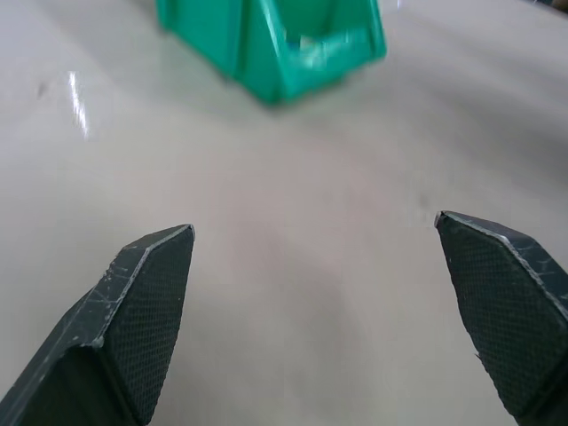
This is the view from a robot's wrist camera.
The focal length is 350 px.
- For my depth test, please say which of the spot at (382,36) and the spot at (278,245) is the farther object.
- The spot at (382,36) sits farther back.
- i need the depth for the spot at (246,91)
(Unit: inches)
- I'd estimate 10 inches.
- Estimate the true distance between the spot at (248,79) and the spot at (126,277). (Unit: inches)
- Approximately 8 inches.
